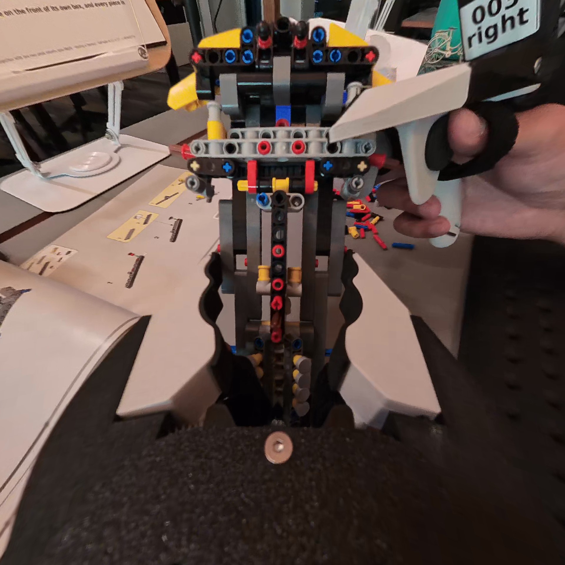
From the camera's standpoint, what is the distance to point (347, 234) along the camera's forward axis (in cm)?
29.5

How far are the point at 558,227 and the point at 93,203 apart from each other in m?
0.51

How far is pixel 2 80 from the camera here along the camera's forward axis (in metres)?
0.23

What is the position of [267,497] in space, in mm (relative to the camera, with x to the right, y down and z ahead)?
(-3, 39, 43)

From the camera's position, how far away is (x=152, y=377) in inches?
2.67

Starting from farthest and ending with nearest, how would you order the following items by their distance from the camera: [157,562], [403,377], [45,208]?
[45,208], [403,377], [157,562]

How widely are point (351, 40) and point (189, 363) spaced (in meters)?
0.16

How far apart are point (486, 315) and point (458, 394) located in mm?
192

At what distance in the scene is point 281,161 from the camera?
11.6 cm

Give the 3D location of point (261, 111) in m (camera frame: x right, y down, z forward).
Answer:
(-0.011, -0.087, 0.120)

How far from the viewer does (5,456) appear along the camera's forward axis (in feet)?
0.50

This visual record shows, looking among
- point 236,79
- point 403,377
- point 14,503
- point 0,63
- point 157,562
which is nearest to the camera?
point 157,562

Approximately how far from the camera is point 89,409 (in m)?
0.06

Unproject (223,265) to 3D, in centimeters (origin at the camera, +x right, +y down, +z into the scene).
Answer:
(-3.3, -0.9, 13.2)

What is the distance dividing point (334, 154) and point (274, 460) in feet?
0.39

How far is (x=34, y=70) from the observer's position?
24.2 cm

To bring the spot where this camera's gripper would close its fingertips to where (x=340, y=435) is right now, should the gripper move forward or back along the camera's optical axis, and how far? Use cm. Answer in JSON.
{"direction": "back", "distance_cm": 10.1}

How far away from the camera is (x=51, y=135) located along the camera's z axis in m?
1.44

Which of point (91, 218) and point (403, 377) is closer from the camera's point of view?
point (403, 377)

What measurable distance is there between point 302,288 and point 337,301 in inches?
4.45

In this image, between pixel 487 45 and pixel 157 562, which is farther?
pixel 487 45

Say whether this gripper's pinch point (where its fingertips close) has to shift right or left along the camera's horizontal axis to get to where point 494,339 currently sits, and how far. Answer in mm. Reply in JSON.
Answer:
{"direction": "right", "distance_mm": 169}

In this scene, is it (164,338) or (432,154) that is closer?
(164,338)

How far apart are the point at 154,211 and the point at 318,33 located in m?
0.29

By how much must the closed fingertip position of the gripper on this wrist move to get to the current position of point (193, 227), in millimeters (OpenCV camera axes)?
(-113, -56, 149)

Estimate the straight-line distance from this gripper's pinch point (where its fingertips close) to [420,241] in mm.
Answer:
216

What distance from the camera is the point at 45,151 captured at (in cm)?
153.0
